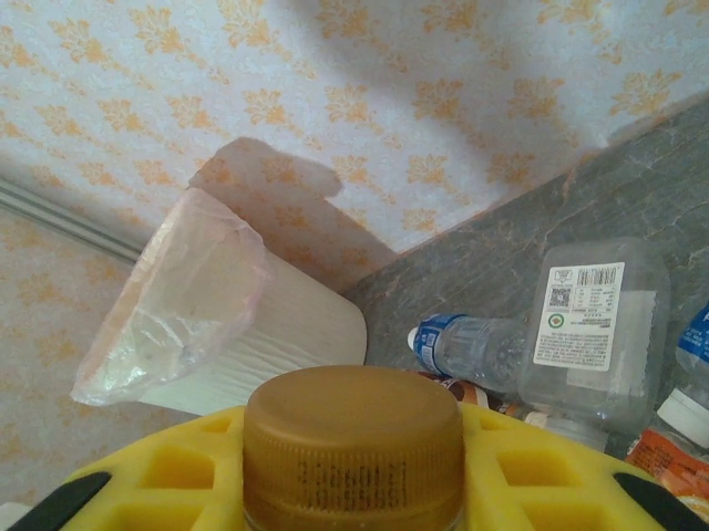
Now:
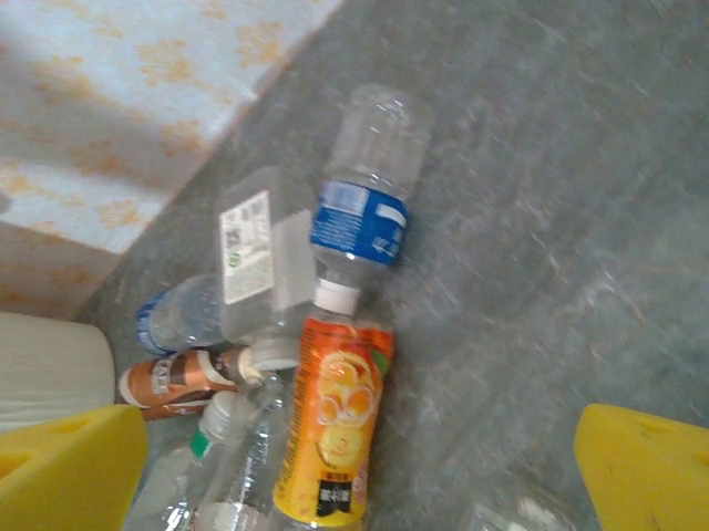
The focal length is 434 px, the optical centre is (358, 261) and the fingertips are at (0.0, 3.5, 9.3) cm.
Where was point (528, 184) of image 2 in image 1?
out of view
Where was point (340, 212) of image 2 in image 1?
out of view
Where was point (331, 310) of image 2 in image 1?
[693, 440]
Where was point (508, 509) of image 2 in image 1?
out of view
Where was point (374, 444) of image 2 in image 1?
out of view
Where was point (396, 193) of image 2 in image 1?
out of view
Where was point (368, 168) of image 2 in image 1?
out of view
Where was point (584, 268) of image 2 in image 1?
out of view
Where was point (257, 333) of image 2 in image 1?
[562, 410]
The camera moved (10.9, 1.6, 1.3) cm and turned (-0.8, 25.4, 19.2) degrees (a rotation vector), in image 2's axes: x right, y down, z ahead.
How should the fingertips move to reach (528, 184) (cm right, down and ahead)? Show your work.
In image 1: out of view, so can't triangulate
Depth ≈ 28.4 cm
Right of the camera = (x - centre x) · depth / focal length = (528 - 358) · 28.4 / 434 = 11.1 cm
Down from the camera = (y - centre y) · depth / focal length = (184 - 261) · 28.4 / 434 = -5.0 cm
Offset = (right, down, depth) - fingertips = (11.1, -5.0, 28.4) - (0.0, 3.5, 9.3) = (11.1, -8.5, 19.1) cm
Would closing now pinch that exact spot? no
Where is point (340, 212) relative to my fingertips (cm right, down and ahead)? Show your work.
In image 1: out of view, so can't triangulate
Depth ≈ 29.2 cm
Right of the camera = (x - centre x) · depth / focal length = (340 - 358) · 29.2 / 434 = -1.2 cm
Down from the camera = (y - centre y) · depth / focal length = (212 - 261) · 29.2 / 434 = -3.3 cm
Offset = (right, down, depth) - fingertips = (-1.2, -3.3, 29.2) - (0.0, 3.5, 9.3) = (-1.2, -6.8, 19.9) cm
Would closing now pinch that exact spot? no
